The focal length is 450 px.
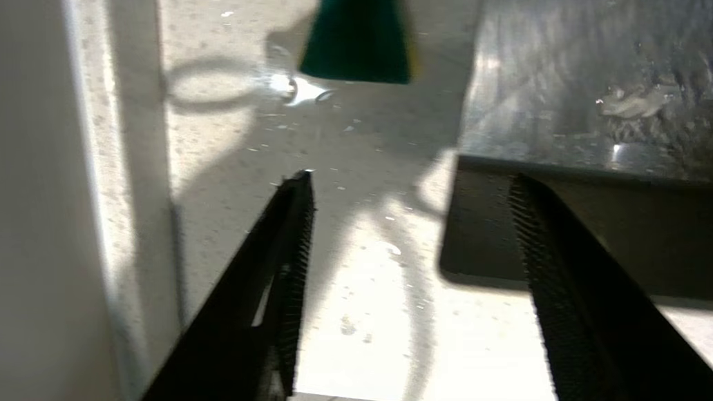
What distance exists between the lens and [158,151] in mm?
238

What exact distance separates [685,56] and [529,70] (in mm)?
153

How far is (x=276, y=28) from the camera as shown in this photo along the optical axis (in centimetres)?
22.3

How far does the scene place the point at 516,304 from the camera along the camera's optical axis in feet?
0.862

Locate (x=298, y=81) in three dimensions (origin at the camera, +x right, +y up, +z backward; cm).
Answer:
(-2.9, 6.0, -22.9)

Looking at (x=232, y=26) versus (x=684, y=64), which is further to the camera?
(x=684, y=64)

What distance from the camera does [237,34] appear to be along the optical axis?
225 millimetres

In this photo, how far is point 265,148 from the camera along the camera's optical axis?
242 millimetres

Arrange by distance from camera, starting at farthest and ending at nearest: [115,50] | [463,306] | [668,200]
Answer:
1. [668,200]
2. [463,306]
3. [115,50]

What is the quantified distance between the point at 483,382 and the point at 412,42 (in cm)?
21.7

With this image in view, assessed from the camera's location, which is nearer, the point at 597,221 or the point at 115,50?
the point at 115,50

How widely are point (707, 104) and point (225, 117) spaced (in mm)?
461

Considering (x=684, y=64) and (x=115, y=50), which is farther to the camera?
(x=684, y=64)

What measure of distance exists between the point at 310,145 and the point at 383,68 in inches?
2.69

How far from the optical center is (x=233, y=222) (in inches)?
10.14

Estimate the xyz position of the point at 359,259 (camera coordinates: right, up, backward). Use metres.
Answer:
(0.002, -0.033, -0.253)

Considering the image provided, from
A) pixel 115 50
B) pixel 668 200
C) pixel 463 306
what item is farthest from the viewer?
pixel 668 200

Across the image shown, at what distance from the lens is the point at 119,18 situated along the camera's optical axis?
19.9cm

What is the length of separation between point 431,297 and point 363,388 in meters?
0.081

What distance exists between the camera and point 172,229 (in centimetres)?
26.0

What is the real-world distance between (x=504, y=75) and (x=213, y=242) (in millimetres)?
323

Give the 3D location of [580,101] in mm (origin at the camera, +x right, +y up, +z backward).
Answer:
(222, 98, -438)

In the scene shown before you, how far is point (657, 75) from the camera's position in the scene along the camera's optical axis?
433 mm
